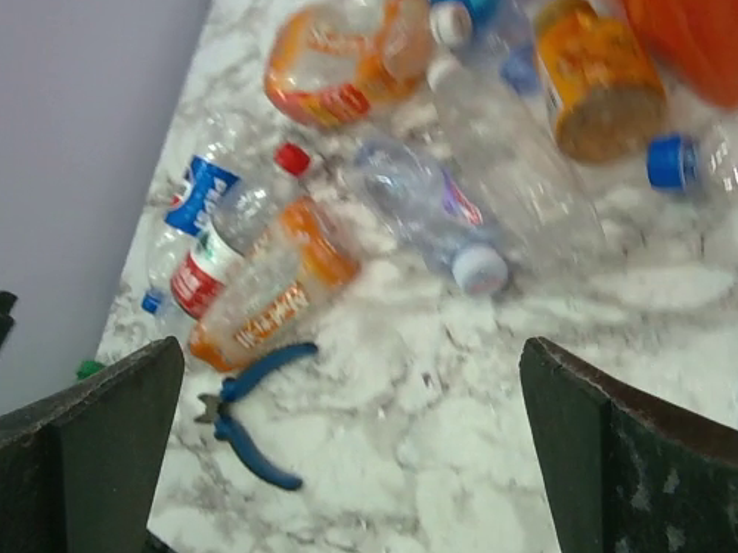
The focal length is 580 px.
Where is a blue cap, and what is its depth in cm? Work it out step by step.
Location: (670, 155)
Edge pixels: (670, 135), (674, 191)
Size in the image = sqrt((674 - 670)**2 + (191 - 135)**2) = 56 px
Physical size ~ 3.0 cm
Depth = focal length * physical size / size in the image = 580 * 3.0 / 56 = 31.1 cm
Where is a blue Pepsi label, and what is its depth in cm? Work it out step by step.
Location: (205, 183)
Edge pixels: (183, 232), (216, 166)
Size in the image = sqrt((216 - 183)**2 + (232 - 166)**2) = 74 px
Physical size ~ 7.5 cm
Depth = focal length * physical size / size in the image = 580 * 7.5 / 74 = 58.8 cm
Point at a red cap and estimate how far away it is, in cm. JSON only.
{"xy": [290, 158], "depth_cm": 52.2}
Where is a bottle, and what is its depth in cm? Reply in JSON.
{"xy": [399, 180], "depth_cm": 46.9}
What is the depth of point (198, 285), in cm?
54.2
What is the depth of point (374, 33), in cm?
48.4
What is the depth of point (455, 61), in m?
0.442
